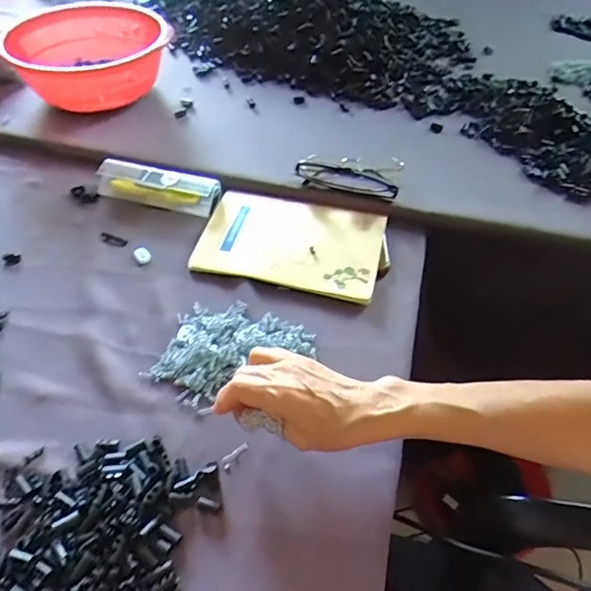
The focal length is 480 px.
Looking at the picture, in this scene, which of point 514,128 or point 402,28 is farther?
point 402,28

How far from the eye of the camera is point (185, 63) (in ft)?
2.793

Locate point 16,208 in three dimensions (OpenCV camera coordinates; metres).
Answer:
(-0.357, -0.111, 0.612)

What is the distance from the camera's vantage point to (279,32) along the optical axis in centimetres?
82.6

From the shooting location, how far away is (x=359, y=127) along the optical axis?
2.445 feet

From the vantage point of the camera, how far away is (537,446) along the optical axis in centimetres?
35.4

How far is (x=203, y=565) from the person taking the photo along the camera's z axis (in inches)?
13.91

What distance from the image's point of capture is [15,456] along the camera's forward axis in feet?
1.323

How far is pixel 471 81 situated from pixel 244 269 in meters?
0.541

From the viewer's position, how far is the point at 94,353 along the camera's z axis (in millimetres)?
474

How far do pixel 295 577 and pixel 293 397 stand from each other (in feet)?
0.445

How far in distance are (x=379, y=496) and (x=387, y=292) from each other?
0.224 meters

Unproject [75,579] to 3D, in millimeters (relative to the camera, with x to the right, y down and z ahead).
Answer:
(-154, 199, 336)

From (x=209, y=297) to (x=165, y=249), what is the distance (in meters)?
0.096

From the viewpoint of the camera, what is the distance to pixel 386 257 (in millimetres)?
556

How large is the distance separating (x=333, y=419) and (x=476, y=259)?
0.358m

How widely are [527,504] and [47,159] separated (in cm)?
70.8

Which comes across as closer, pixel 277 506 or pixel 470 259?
pixel 277 506

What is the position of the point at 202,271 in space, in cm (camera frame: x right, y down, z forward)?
(-10.5, -2.8, 54.2)

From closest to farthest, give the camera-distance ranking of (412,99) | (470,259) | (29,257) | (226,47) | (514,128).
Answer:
(29,257), (470,259), (514,128), (412,99), (226,47)

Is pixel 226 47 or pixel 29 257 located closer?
pixel 29 257

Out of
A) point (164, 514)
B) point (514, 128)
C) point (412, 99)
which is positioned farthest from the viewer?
point (412, 99)

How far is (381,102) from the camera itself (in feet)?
2.464
